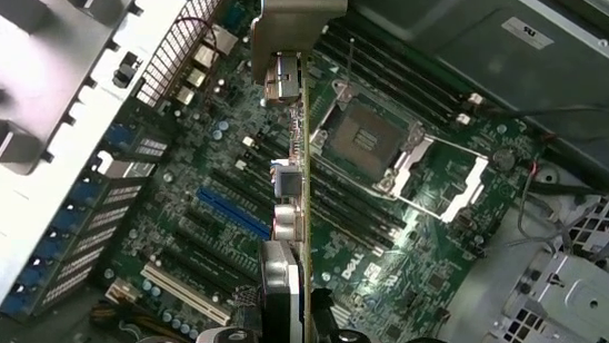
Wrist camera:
Prompt: Sliding the motherboard at (419, 176) straight sideways out of the frame, which way is the longer trip, left or right?
Response: left

Prompt: If the camera pans left, does the motherboard at (419, 176) leave the frame earlier or later than whatever is at the centre right now?
Response: earlier

